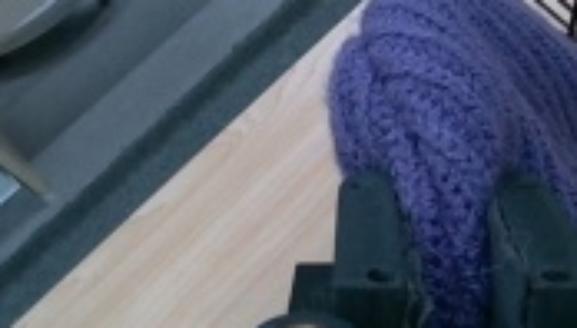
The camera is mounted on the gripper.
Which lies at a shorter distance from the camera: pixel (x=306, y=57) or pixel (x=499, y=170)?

pixel (x=499, y=170)

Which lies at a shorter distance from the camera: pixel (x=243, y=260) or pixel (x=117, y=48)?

pixel (x=243, y=260)

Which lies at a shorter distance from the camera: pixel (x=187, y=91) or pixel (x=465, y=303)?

pixel (x=465, y=303)

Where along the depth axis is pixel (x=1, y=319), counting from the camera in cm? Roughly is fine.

143

